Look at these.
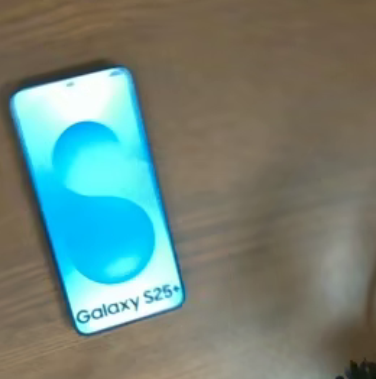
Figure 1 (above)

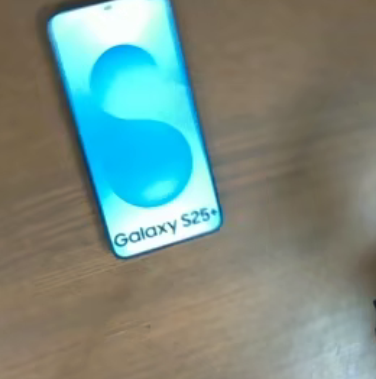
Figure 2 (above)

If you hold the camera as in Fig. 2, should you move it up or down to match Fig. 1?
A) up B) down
A)
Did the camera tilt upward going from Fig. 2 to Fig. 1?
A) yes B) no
A)
